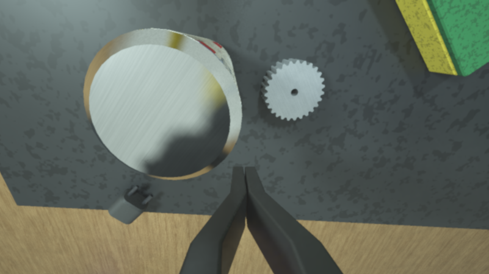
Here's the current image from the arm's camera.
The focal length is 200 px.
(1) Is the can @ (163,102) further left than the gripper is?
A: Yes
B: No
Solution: A
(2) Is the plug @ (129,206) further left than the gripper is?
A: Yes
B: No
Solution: A
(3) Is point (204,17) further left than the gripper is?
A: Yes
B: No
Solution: A
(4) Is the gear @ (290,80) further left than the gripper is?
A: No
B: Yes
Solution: A
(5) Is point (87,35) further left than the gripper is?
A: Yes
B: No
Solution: A
